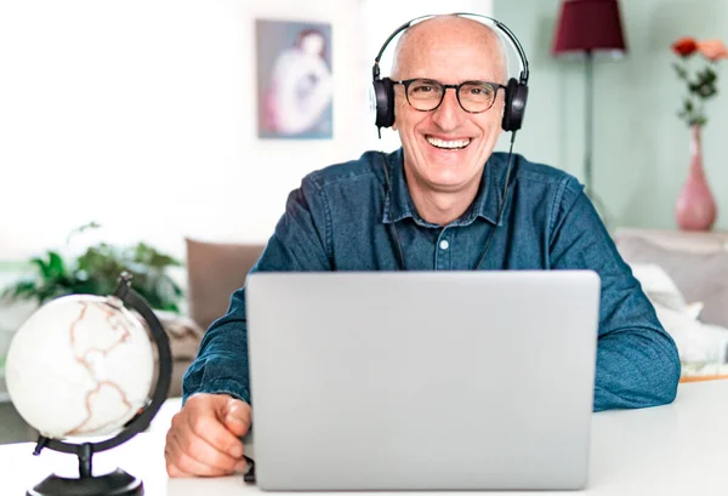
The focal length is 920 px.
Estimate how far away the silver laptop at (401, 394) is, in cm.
88.2
